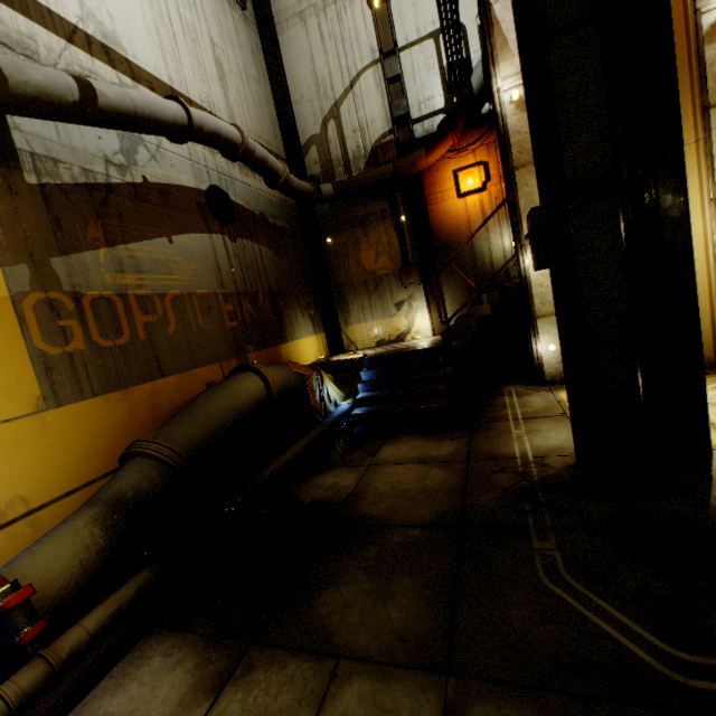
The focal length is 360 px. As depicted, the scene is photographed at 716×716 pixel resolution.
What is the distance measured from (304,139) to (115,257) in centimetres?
793

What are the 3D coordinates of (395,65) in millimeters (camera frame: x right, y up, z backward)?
(1007, 7859, -9617)

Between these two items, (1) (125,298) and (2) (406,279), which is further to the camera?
(2) (406,279)

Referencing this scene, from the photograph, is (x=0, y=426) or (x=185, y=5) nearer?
(x=0, y=426)

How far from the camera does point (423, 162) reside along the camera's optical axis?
9.42 meters

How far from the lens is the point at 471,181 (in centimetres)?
955

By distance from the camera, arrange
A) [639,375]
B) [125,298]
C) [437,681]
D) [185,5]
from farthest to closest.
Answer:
[185,5]
[125,298]
[639,375]
[437,681]

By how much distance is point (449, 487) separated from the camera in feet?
14.6

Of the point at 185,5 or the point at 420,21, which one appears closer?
the point at 185,5

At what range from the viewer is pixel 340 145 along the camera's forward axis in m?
10.7

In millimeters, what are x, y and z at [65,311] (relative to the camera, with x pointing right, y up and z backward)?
(-3808, 604, -4660)

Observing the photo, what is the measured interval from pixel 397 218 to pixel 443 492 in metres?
8.37

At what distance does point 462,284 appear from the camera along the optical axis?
10.3 metres

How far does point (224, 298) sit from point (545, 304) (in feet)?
21.9

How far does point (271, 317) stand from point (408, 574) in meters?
7.07

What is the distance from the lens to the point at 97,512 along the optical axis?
3645mm

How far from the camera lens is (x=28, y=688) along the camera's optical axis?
8.28 ft

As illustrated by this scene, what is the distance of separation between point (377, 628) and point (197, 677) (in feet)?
4.42

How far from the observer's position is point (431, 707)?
6.86 feet

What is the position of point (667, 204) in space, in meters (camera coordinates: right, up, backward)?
(3.08, 1.53, -3.56)

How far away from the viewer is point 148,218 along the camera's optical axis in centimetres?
606

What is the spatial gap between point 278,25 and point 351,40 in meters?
2.49

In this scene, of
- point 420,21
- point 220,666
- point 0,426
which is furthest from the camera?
point 420,21
